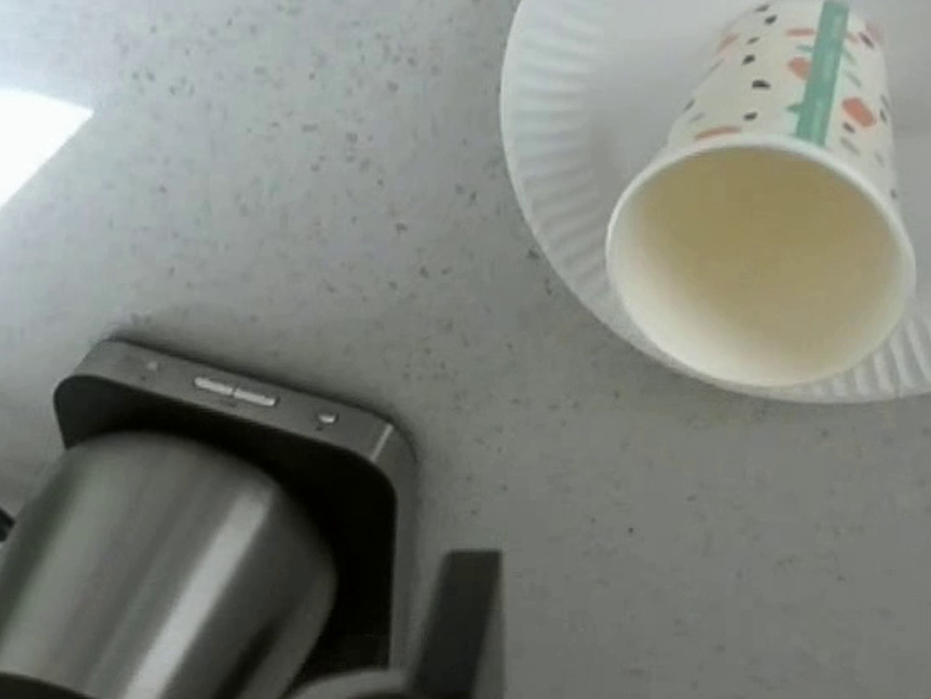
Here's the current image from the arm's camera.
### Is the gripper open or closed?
It can't be told from this view.

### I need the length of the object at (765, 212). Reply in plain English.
My estimate is 0.117 m.

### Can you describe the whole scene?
A speckled grey counter fills most of the view, with a bright patch of light at the left edge. At the upper right, an empty-looking paper cup with colourful spots and a green stripe is on a white plate with a ridged rim. At the lower left, a shiny metal container is with a dark, rounded-corner base that has small buttons along its edge.

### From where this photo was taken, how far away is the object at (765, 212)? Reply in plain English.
It's about 0.332 m away.

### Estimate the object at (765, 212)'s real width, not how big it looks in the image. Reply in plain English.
Looks like 0.078 m.

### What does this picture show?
It shows a patterned paper cup on a white paper plate and a silver metal container on a dark base with buttons, all on a speckled grey surface.

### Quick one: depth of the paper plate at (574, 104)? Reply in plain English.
Estimated at 0.433 m.

